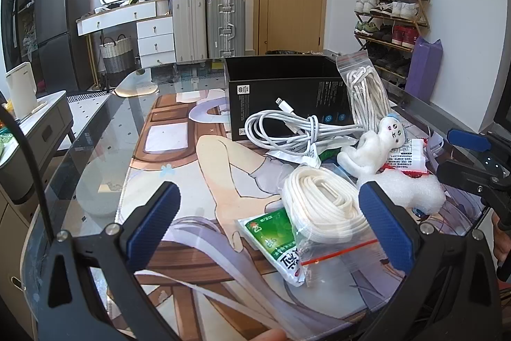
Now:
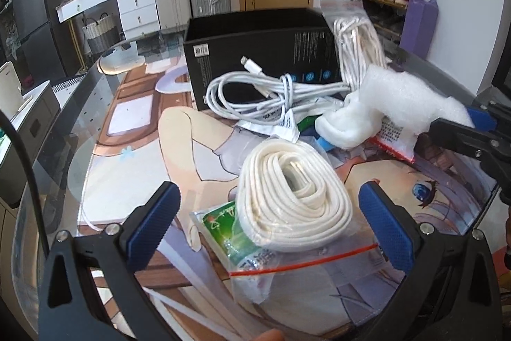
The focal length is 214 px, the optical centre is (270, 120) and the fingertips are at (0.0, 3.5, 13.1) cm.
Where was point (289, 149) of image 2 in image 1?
[317, 174]
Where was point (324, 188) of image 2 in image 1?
[351, 200]
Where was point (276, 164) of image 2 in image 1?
[312, 184]
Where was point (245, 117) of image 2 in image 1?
[280, 148]
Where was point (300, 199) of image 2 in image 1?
[337, 207]
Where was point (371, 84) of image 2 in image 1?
[379, 126]
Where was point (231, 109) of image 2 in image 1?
[270, 140]
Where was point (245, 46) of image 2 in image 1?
[279, 89]
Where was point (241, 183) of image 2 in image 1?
[287, 197]
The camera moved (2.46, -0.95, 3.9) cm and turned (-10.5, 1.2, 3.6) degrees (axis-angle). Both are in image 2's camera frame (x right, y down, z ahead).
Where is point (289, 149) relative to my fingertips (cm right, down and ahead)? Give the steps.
Match in image 1: (317, 174)
Lens distortion: too large to triangulate
Depth ≈ 13.9 cm
Right of the camera = (x − centre x) × depth / focal length = (289 − 270) × 13.9 / 214 = 1.2 cm
Down from the camera = (y − centre y) × depth / focal length = (149 − 120) × 13.9 / 214 = 1.9 cm
From the fingertips = (right, down, depth) − fingertips = (1.2, 1.9, 13.9) − (0.0, 3.5, 13.1) = (1.2, -1.6, 0.8) cm
Would closing now pinch that exact spot? maybe
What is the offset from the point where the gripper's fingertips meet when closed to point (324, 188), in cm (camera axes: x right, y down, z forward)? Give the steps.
Match in image 1: (351, 200)
Lens distortion: too large to triangulate
Depth ≈ 11.4 cm
Right of the camera ≈ 3.1 cm
Down from the camera ≈ 3.8 cm
From the fingertips = (right, down, depth) − fingertips = (3.1, 3.8, 11.4) − (0.0, 3.5, 13.1) = (3.1, 0.3, -1.7) cm
Would closing now pinch that exact spot? maybe
